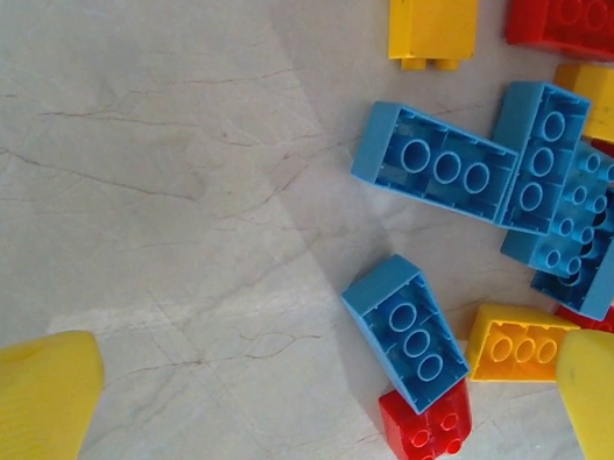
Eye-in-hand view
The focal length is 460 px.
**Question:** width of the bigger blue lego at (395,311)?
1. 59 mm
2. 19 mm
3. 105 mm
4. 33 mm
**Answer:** 4. 33 mm

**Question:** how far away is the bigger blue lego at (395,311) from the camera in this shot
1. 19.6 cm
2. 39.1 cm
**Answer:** 1. 19.6 cm

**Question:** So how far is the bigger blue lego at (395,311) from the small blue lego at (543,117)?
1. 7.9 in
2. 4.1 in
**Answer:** 2. 4.1 in

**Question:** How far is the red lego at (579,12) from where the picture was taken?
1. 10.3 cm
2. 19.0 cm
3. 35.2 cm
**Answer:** 2. 19.0 cm

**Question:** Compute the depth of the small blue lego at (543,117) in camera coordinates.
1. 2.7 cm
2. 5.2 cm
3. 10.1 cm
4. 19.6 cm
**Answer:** 4. 19.6 cm

